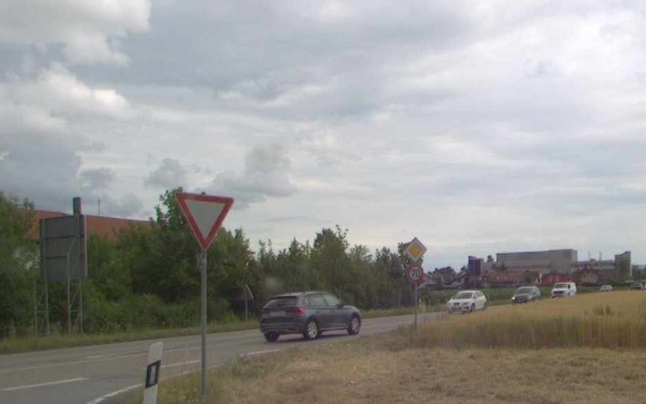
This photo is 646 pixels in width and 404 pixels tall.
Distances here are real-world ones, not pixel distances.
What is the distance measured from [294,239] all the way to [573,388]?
154 ft

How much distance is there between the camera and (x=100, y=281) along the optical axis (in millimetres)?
40892

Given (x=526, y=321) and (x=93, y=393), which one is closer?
(x=93, y=393)

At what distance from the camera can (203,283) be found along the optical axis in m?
45.4

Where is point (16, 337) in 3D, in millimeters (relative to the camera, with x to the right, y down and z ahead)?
(-11272, 4940, 27209)

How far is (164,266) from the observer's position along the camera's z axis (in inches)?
1718

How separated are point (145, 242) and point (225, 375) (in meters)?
32.4

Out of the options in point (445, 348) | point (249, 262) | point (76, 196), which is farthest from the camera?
point (249, 262)

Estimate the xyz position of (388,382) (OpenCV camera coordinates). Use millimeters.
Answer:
(1050, 2816, 10911)

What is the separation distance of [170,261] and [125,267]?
103 inches

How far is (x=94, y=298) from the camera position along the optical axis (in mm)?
36556

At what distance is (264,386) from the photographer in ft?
36.8

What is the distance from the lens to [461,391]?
972 centimetres

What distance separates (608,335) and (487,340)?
9.86ft

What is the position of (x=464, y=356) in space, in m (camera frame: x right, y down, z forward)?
(3.15, 3.29, 14.75)

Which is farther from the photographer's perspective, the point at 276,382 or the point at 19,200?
the point at 19,200

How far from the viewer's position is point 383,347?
18.3 meters

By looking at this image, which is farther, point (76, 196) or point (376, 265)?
point (376, 265)

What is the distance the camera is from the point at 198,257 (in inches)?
1707

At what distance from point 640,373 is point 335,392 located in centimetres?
539

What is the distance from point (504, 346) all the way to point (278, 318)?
7484mm

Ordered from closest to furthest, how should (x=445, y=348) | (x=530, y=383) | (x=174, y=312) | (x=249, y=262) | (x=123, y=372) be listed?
(x=530, y=383) → (x=123, y=372) → (x=445, y=348) → (x=174, y=312) → (x=249, y=262)

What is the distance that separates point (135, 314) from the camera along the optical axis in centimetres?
3892
